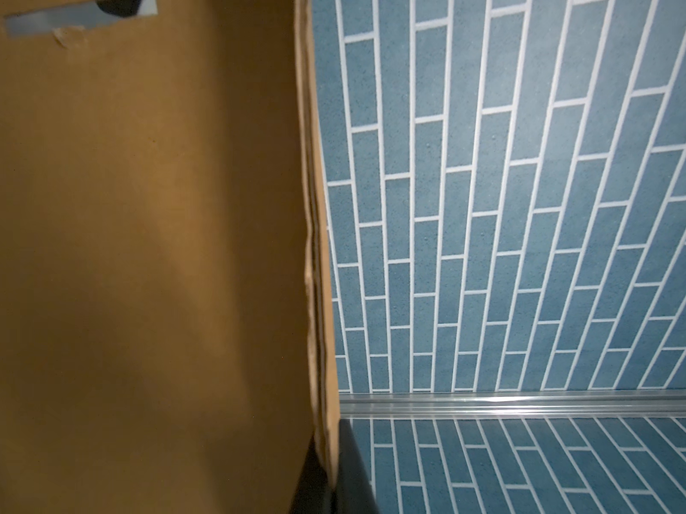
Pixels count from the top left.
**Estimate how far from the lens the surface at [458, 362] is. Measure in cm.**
55.9

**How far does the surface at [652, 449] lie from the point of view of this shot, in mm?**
502

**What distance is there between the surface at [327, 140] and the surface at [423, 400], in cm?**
49.8

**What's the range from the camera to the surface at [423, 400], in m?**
0.591

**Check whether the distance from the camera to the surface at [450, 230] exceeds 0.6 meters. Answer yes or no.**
no

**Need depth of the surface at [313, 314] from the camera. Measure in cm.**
7.3

